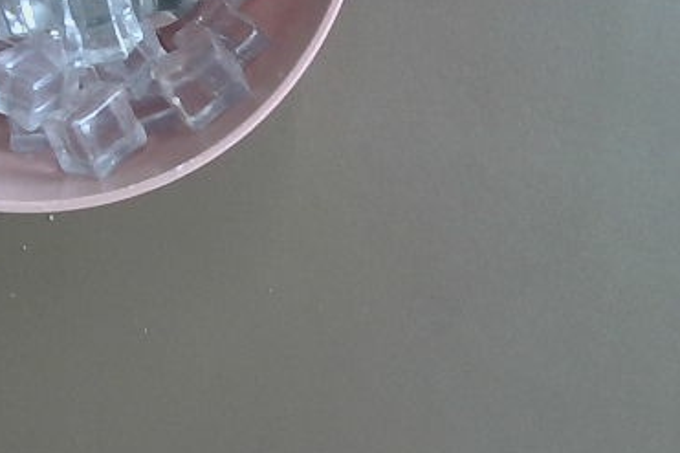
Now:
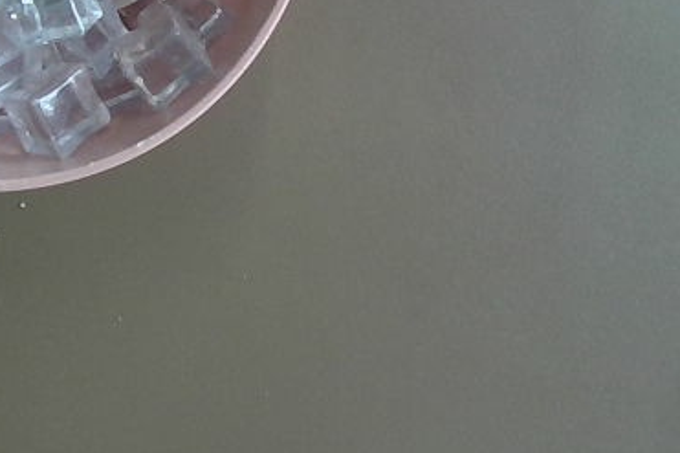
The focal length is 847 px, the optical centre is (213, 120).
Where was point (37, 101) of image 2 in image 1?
[77, 123]
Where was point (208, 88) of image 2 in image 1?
[248, 112]
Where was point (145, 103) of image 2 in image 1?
[181, 123]
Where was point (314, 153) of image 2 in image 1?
[341, 170]
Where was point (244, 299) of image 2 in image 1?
[270, 315]
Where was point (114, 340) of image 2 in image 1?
[140, 353]
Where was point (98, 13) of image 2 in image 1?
[138, 35]
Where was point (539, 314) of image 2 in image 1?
[561, 333]
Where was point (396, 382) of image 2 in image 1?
[419, 398]
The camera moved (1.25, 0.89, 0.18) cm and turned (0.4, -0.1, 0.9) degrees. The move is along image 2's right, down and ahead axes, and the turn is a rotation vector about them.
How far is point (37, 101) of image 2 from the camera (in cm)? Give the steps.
Match in image 1: (77, 123)
Lens distortion: small
Corrected for the turn = (77, 123) rotated by (-0.4, 0.1, -0.9) degrees = (79, 131)
Shift in x = 79 - 37 = 42 px
Pixels from centre = 79 - 213 = -134 px
Depth = (focal length * move right - pixels from centre * move ahead) / shift = (847 * 1.25 - (-134) * 0.18) / 42 = (1058.75 - (-24.12)) / 42 = 1082.87 / 42 = 25.8 cm
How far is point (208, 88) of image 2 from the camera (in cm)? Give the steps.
Match in image 1: (248, 112)
Lens distortion: small
Corrected for the turn = (248, 112) rotated by (-0.4, 0.1, -0.9) degrees = (249, 117)
Shift in x = 249 - 208 = 41 px
Pixels from centre = 249 - 213 = 36 px
Depth = (focal length * move right - pixels from centre * move ahead) / shift = (847 * 1.25 - 36 * 0.18) / 41 = (1058.75 - 6.48) / 41 = 1052.27 / 41 = 25.7 cm
